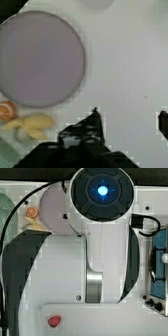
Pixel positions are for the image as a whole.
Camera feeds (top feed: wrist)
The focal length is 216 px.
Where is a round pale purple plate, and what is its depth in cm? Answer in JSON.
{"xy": [36, 57], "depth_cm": 50.4}
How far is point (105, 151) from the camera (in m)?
0.100
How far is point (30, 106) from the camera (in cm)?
50.3
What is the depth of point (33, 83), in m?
0.505
